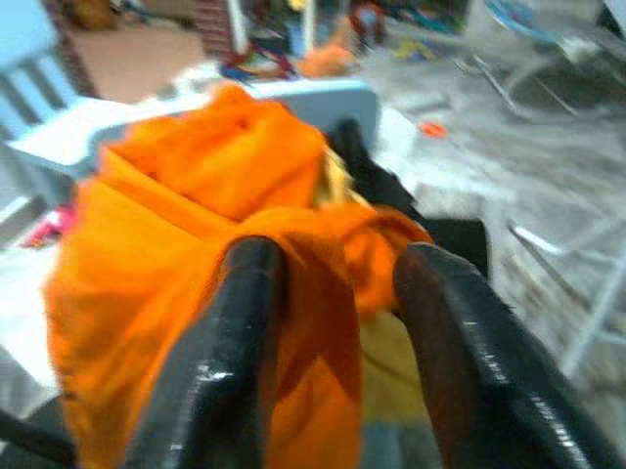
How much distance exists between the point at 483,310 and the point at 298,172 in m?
0.23

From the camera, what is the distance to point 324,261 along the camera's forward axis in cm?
9.6

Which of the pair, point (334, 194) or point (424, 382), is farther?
point (334, 194)

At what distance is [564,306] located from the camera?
3.285 ft

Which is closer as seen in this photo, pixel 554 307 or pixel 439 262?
pixel 439 262

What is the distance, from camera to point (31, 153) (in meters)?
1.04

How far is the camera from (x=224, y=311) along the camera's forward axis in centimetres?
6.5

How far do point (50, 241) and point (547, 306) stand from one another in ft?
4.61

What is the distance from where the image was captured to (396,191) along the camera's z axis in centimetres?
41.7

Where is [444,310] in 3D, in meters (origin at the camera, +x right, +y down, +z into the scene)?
(0.023, 0.014, 0.071)

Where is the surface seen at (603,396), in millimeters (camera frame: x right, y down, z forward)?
(632, 356, 869)

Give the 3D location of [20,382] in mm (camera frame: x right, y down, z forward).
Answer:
(-683, 346, 925)

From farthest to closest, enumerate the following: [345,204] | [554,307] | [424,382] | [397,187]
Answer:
1. [554,307]
2. [397,187]
3. [345,204]
4. [424,382]

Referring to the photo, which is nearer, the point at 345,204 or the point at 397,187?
the point at 345,204

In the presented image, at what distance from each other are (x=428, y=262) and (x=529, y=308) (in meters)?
1.07

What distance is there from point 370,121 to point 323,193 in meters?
0.30

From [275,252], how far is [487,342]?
0.145ft

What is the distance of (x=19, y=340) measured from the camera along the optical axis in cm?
98.9

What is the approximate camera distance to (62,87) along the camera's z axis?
121.9 centimetres

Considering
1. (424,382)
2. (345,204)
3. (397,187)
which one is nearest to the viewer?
(424,382)

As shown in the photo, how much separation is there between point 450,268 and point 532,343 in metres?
0.02

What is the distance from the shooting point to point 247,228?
93 mm

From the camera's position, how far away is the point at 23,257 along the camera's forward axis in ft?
3.79
